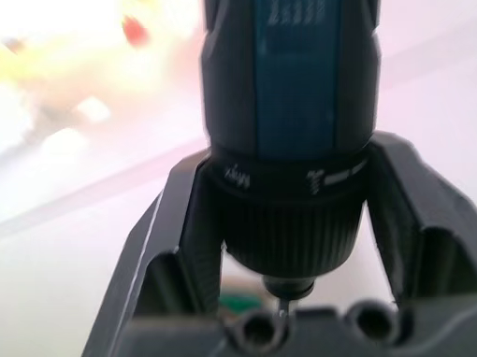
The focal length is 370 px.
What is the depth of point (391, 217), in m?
0.070
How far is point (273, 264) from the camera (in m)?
0.082
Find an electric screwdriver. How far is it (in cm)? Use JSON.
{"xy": [291, 55], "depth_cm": 6.2}
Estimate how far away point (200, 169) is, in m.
0.081
